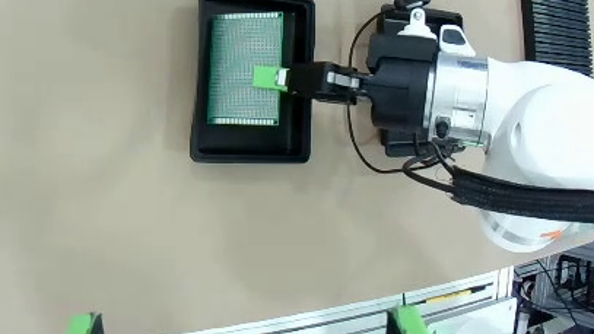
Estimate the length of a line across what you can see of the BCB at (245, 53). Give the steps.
Physical size ≈ 12.7 cm
Opposite edges: (243, 124), (247, 13)
Size in the image = √((247 − 243)² + (124 − 13)²) = 111 px
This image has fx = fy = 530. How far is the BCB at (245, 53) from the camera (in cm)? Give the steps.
Distance = focal length × physical size / size in the image = 530 × 12.7 / 111 = 60.6 cm
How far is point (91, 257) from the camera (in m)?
0.545
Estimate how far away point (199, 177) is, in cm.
58.0
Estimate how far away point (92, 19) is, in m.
0.523
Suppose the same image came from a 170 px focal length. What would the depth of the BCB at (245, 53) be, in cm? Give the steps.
Distance = focal length × physical size / size in the image = 170 × 12.7 / 111 = 19.5 cm
